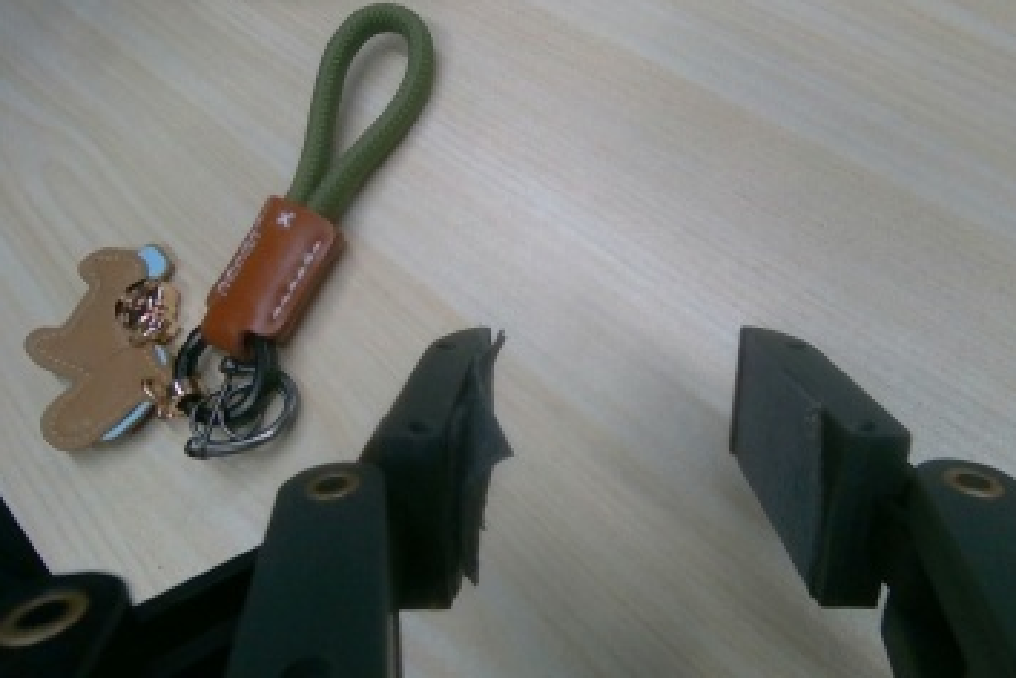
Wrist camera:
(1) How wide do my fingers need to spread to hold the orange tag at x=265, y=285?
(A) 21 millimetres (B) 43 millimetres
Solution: A
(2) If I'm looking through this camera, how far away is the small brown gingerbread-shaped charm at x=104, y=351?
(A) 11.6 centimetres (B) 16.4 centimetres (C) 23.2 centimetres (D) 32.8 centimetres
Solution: B
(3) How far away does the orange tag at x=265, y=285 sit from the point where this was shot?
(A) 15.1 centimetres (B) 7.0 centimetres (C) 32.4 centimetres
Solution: A
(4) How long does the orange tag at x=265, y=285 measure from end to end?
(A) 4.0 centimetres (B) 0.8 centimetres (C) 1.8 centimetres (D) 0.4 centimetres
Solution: A
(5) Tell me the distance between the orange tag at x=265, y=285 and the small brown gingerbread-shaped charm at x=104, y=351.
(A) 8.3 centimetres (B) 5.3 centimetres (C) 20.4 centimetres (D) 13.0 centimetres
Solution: B
